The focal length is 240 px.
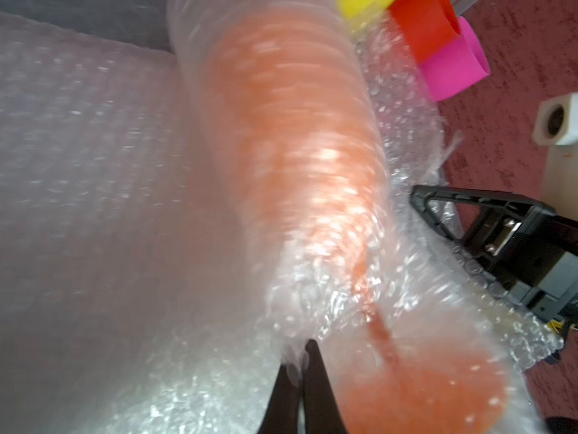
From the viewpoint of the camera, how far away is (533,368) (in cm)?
52.8

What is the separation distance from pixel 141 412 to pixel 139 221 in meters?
0.096

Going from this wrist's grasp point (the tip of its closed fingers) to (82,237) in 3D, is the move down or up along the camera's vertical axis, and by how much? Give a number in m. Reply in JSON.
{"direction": "up", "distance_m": 0.040}

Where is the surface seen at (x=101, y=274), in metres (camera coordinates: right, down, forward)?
(-0.099, 0.028, 0.135)

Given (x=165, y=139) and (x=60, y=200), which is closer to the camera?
(x=60, y=200)

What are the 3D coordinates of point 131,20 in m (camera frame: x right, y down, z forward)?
(-0.136, -0.159, 0.217)

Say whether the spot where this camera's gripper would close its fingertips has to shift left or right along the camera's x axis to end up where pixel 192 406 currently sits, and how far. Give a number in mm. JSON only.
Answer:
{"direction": "left", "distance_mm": 60}

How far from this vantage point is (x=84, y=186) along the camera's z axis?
13.9 centimetres

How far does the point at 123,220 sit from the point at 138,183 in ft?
0.076

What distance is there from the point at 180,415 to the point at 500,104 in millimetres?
770

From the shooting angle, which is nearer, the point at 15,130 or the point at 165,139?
the point at 15,130

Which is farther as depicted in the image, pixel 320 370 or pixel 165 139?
pixel 165 139

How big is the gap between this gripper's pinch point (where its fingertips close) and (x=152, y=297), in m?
0.098

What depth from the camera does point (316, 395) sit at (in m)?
0.067

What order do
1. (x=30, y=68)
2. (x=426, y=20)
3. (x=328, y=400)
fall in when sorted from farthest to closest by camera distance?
(x=426, y=20), (x=30, y=68), (x=328, y=400)

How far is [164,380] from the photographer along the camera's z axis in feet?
0.459

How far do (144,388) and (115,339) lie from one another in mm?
29

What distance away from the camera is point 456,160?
0.618 m

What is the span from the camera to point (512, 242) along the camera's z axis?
0.166 m

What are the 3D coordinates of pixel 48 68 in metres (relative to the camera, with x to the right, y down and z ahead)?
(-0.136, -0.079, 0.144)

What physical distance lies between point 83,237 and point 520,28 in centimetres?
82.6

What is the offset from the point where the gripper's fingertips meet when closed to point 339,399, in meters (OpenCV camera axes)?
(0.020, 0.033, 0.022)

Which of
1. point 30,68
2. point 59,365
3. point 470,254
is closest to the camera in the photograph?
point 59,365

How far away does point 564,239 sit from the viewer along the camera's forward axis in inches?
5.84

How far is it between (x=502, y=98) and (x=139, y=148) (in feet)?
2.409

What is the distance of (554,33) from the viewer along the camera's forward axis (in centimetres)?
46.7

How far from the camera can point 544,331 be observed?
0.152 metres
